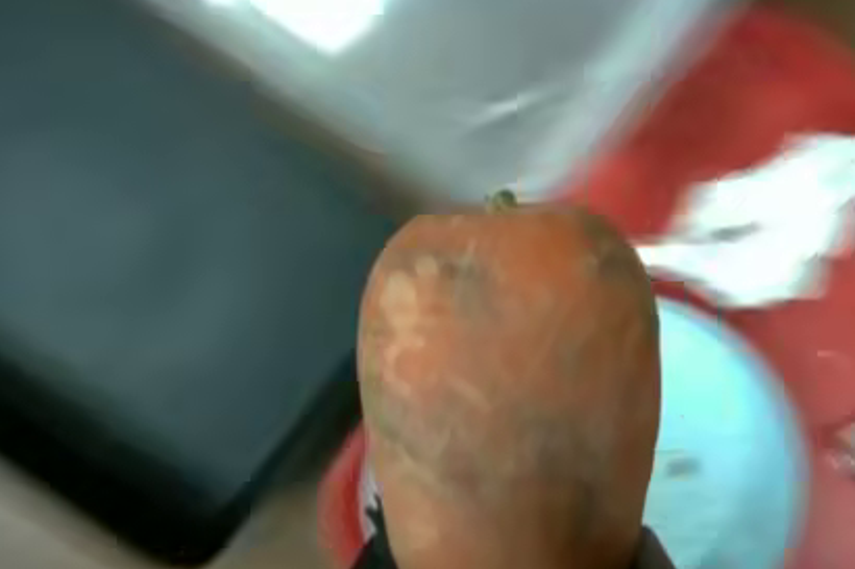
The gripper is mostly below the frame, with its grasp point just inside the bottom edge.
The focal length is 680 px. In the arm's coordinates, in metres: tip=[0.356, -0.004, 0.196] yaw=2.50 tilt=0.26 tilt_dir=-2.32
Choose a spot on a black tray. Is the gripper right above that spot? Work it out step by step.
Black tray: pixel (40, 261)
Where the gripper would land: (511, 564)
Error right in the image ≈ -0.199 m
Error up in the image ≈ 0.021 m
Image right, in the arm's axes = (cos(yaw), sin(yaw)) = (cos(2.50), sin(2.50)) = (-0.801, 0.598)
Image up, in the arm's axes = (-sin(yaw), cos(yaw)) = (-0.598, -0.801)
Move = error right × image right + error up × image up = -0.199 × (-0.801, 0.598) + 0.021 × (-0.598, -0.801) = (0.147, -0.136) m
Goal = tip + move = (0.356, -0.004) + (0.147, -0.136) = (0.503, -0.140) m
Distance to move = √(0.147² + (-0.136)²) = 0.200 m
Lined up (within 0.02 m)? 0.200 ≥ 0.02, so no
